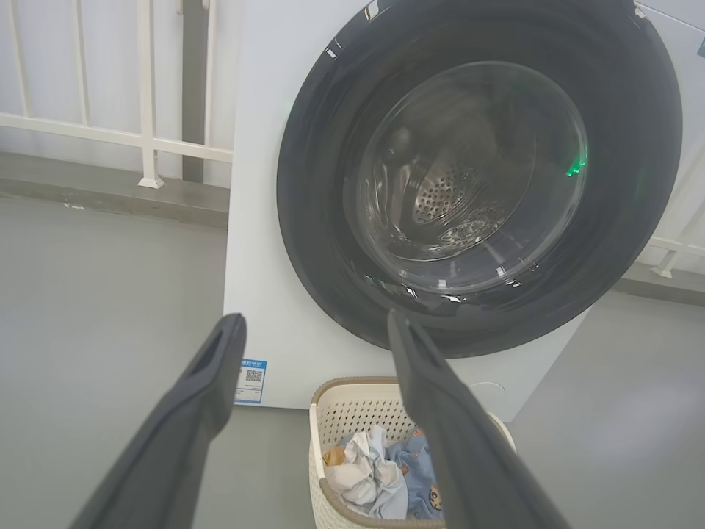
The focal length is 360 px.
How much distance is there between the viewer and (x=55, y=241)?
3.035ft

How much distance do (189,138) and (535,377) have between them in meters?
1.141

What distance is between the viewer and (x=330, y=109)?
37.8cm

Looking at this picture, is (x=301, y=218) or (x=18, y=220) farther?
(x=18, y=220)

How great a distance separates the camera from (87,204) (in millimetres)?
1115

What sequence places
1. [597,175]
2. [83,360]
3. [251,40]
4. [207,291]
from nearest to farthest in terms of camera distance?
[251,40] < [597,175] < [83,360] < [207,291]

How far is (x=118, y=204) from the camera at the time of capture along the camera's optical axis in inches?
44.40

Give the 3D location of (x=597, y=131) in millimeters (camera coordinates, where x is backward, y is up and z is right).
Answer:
(-429, 154, 283)

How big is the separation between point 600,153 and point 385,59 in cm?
28.1

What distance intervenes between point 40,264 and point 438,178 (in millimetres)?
954

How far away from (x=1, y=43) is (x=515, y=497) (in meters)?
1.529

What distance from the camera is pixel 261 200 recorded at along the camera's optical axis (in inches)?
17.13

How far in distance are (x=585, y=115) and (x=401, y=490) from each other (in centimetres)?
54.3

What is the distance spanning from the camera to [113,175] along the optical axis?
47.25 inches

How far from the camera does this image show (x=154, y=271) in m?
0.921

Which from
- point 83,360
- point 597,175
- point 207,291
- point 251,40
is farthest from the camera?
point 207,291

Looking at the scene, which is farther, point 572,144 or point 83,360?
point 83,360

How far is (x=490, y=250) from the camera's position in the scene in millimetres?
555

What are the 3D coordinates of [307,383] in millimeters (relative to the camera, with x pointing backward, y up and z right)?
(-605, -198, -76)

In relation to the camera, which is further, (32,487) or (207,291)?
(207,291)

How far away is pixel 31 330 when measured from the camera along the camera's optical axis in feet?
2.160

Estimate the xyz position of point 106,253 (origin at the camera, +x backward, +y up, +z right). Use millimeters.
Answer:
(-941, 30, -672)

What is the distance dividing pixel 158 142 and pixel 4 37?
508 mm
